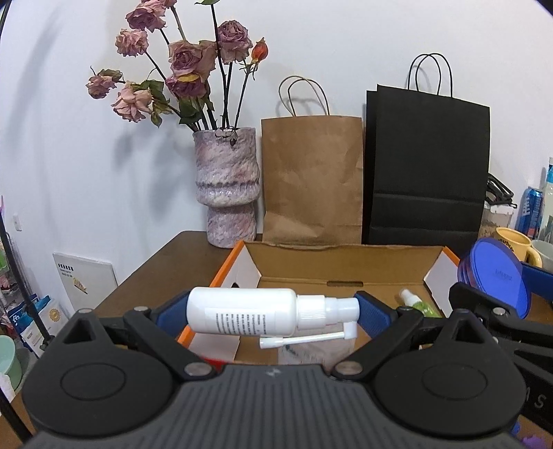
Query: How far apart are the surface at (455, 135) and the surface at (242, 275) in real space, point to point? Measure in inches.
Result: around 18 in
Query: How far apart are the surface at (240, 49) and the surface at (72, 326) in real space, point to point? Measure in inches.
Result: around 16 in
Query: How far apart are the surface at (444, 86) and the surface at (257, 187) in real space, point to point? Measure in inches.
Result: around 20 in
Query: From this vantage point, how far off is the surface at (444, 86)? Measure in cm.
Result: around 43 cm
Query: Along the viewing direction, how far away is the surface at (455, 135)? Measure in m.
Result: around 0.38 m
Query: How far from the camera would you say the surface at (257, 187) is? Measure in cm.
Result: around 52 cm
